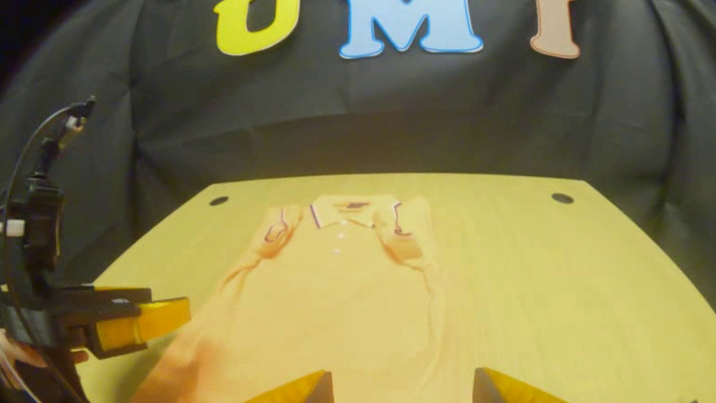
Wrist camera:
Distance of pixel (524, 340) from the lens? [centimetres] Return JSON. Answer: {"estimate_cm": 23.8}
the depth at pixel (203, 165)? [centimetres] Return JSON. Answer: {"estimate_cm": 85.6}
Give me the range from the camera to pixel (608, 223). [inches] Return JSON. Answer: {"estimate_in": 16.5}
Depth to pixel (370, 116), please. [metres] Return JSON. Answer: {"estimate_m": 0.719}
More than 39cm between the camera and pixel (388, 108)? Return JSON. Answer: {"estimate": true}
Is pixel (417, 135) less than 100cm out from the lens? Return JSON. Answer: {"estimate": true}
